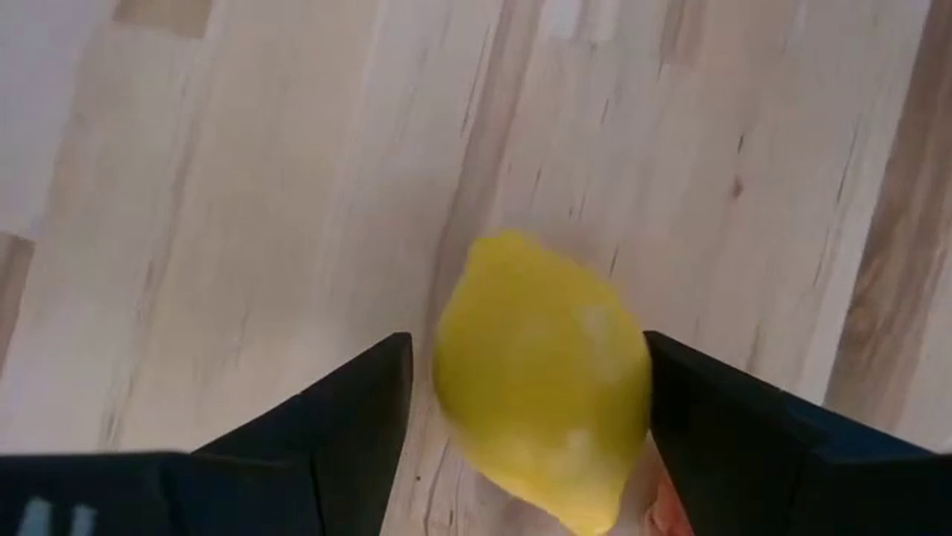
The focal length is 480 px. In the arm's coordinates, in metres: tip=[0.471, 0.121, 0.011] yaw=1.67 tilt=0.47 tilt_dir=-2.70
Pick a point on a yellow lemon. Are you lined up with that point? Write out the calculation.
Yellow lemon: at (543, 372)
Spot straight below the gripper: (530, 352)
Gap right in the picture ≈ 0.004 m
Gap up in the picture ≈ -0.002 m
Picture right, in the arm's axes = (cos(yaw), sin(yaw)) = (cos(1.67), sin(1.67)) = (-0.099, 0.995)
Picture up, in the arm's axes = (-sin(yaw), cos(yaw)) = (-0.995, -0.099)
Move = gap right × picture right + gap up × picture up = 0.004 × (-0.099, 0.995) + (-0.002) × (-0.995, -0.099) = (0.002, 0.004) m
New position = tip + move = (0.471, 0.121) + (0.002, 0.004) = (0.473, 0.125) m
Distance to move = √(0.002² + 0.004²) = 0.004 m
Lined up (within 0.02 m)? 0.004 < 0.02, so yes
